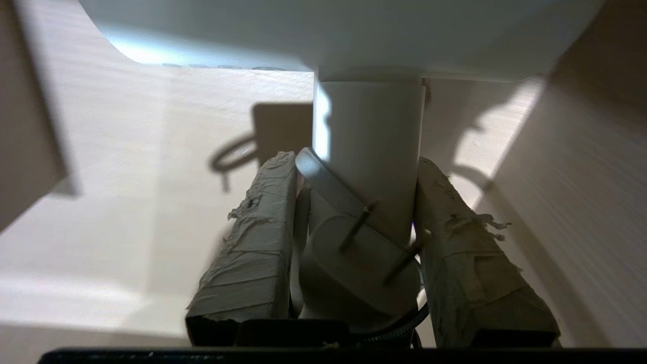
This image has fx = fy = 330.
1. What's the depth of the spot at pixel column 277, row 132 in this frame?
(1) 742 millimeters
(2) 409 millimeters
(2) 409 millimeters
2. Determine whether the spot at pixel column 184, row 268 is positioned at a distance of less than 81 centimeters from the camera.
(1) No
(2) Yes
(2) Yes
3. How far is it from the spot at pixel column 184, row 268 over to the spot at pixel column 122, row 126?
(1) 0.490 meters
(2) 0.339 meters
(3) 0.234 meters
(3) 0.234 meters
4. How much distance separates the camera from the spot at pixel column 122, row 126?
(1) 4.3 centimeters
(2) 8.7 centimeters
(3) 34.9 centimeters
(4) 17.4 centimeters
(3) 34.9 centimeters
